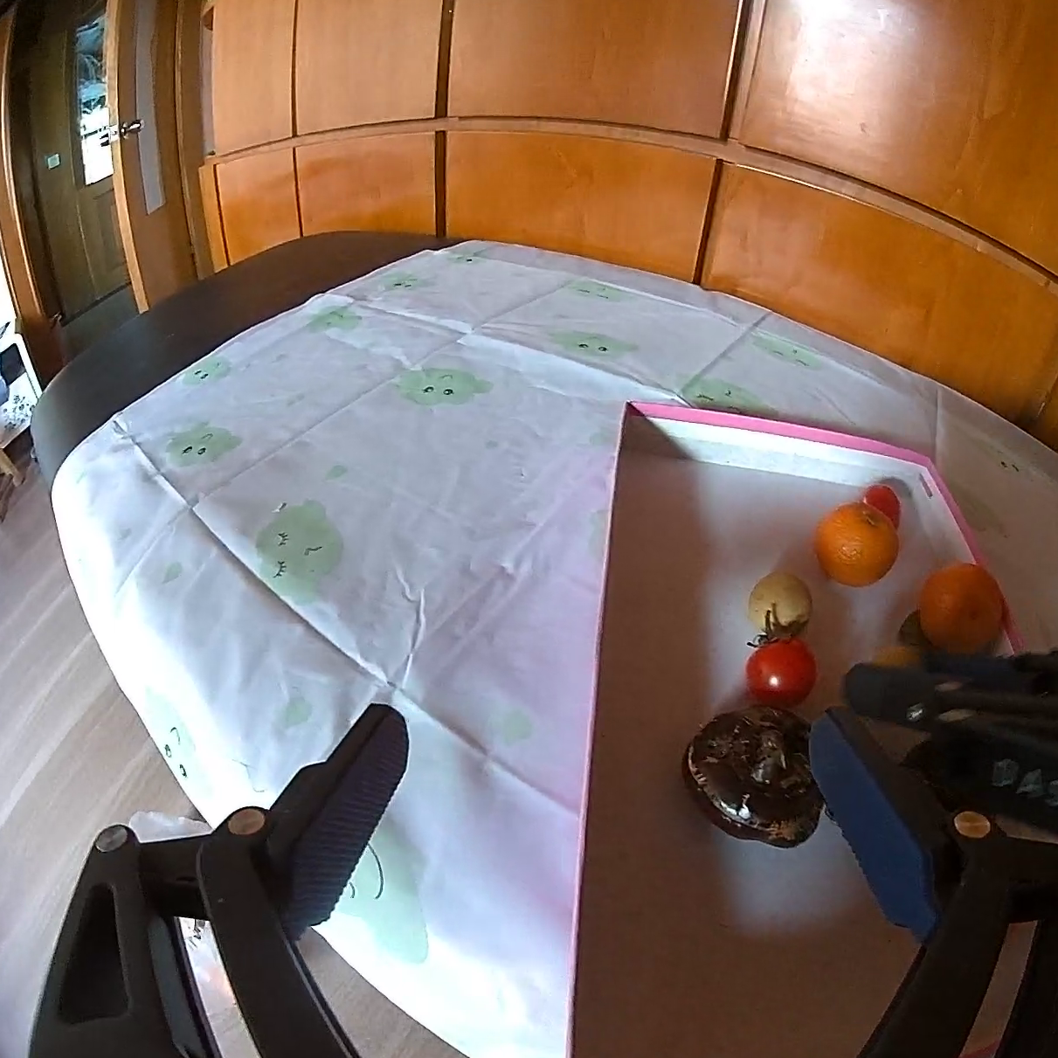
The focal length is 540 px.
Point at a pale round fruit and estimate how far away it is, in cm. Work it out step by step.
Pixel: (778, 592)
Edge pixels: (778, 571), (780, 624)
Apparent span = sqrt((780 - 778)**2 + (624 - 571)**2) = 53 px
True span ~ 2.1 cm
Distance from the camera = focal length * true span / apparent span = 540 * 2.1 / 53 = 21.4 cm
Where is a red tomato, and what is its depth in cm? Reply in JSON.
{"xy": [778, 667], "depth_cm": 17.7}
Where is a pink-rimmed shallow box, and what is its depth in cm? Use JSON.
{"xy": [725, 958], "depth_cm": 12.7}
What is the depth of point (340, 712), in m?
0.170
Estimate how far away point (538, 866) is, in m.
0.146
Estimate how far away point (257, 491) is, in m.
0.244
